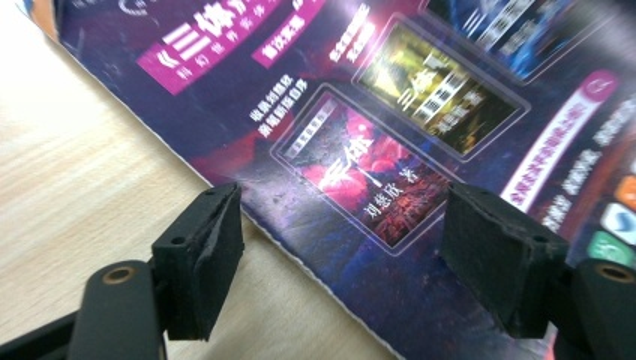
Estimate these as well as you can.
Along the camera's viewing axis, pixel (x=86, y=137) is 123mm out.
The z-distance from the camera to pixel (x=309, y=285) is 105mm.
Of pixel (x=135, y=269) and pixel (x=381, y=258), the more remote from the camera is pixel (x=381, y=258).
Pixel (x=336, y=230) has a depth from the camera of 113mm.
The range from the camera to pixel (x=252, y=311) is 101mm.
